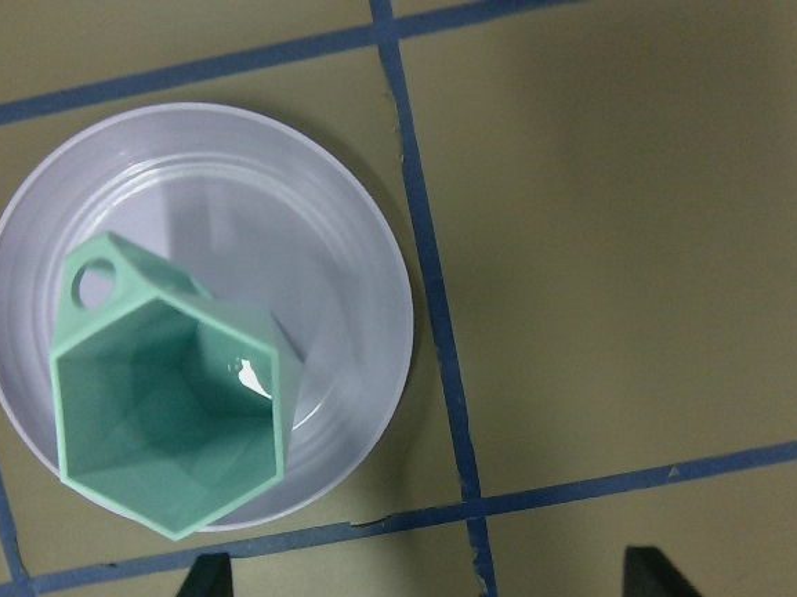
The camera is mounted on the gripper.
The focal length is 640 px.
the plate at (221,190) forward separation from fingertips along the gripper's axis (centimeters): 15.8
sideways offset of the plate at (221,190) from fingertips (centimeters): left 8.6
